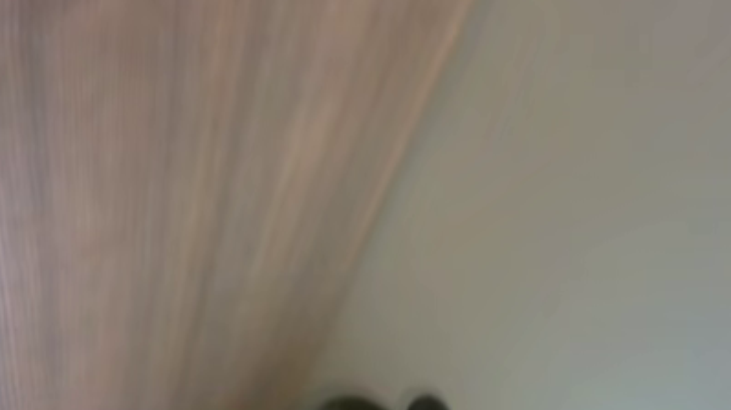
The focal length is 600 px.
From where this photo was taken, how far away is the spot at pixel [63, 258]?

About 11.4 in

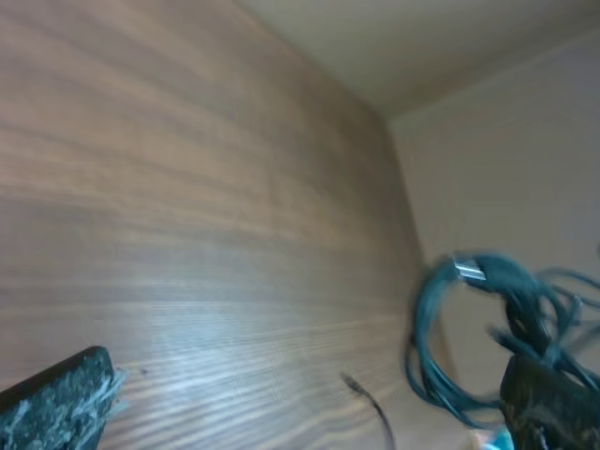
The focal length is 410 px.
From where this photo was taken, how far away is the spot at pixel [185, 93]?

About 18.4 in

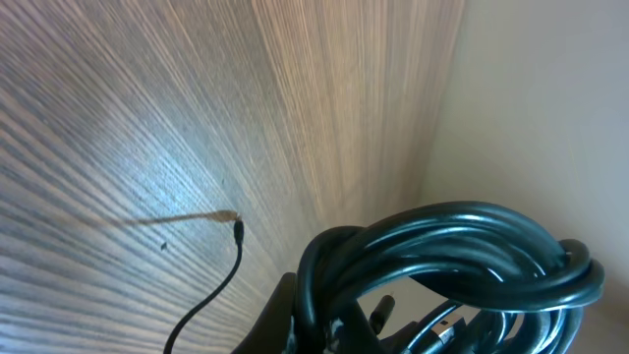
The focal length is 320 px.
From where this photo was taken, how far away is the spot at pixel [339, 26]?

About 10.3 in

